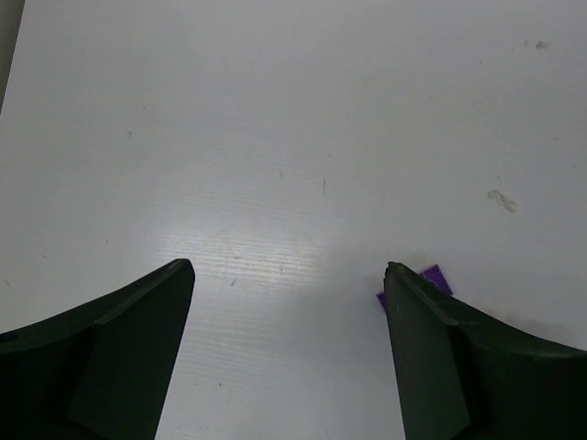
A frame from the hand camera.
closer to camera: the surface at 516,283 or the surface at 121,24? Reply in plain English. The surface at 516,283 is the nearer one.
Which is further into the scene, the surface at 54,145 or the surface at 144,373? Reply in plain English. The surface at 54,145, it's more distant.
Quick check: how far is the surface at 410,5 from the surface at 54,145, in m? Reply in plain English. roughly 0.413 m
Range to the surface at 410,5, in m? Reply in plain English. It's about 0.413 m away.
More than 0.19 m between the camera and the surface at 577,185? yes
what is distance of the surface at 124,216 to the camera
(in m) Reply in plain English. Close to 0.408 m.
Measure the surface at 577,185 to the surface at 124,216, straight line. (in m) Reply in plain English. 0.456 m
